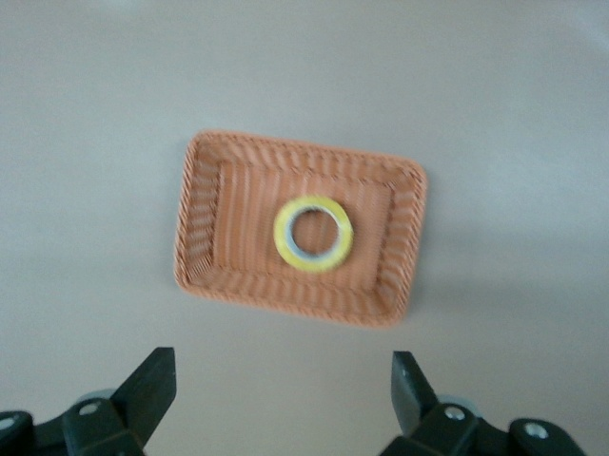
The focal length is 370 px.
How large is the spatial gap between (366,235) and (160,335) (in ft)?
1.261

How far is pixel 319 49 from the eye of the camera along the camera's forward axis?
0.558m

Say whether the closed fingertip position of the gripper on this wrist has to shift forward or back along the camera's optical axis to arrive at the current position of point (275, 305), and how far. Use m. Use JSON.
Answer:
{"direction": "forward", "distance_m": 0.379}

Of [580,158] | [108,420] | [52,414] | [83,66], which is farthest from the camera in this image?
[52,414]

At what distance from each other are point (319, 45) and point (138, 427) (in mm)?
565

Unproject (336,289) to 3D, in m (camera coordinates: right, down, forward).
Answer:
(0.046, 0.092, 0.591)

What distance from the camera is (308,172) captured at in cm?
57.6

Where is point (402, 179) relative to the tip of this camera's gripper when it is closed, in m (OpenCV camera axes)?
(0.146, -0.139, 0.366)

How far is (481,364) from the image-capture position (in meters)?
0.588

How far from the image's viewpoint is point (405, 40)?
0.548 metres

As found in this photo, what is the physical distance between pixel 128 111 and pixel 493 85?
0.566m

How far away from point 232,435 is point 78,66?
661 millimetres

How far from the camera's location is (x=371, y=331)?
23.47 inches

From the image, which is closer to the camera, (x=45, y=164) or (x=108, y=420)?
(x=108, y=420)

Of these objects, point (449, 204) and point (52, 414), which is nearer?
point (449, 204)

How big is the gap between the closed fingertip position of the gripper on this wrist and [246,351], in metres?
0.478

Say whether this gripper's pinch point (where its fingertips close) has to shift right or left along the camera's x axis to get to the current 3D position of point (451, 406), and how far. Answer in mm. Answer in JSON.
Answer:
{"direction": "right", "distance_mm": 53}

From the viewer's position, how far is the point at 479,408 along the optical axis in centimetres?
59.4

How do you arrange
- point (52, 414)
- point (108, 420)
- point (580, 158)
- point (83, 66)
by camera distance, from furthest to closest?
point (52, 414) → point (83, 66) → point (580, 158) → point (108, 420)

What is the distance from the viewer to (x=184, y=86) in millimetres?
578

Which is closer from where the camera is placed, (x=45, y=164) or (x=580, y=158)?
(x=580, y=158)

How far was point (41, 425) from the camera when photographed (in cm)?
10.5

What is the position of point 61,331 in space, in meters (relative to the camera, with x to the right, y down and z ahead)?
(-0.426, 0.172, 0.632)

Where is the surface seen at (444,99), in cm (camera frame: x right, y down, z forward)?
(20.7, -20.0, 55.2)

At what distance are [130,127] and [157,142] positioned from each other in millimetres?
50

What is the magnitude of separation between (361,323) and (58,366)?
1.751 feet

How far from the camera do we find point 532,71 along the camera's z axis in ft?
1.769
